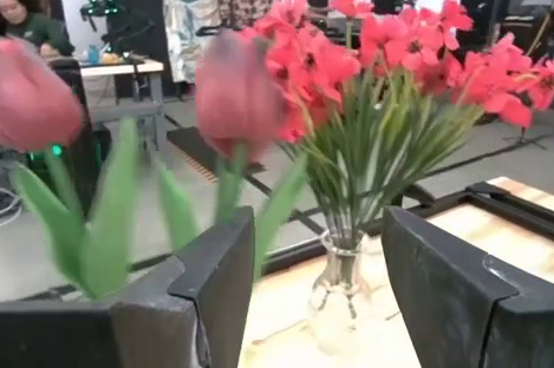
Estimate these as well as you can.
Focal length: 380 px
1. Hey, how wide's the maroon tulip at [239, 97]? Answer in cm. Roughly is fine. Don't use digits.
Four centimetres
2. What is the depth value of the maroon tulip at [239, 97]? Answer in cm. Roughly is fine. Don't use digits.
Fifteen centimetres
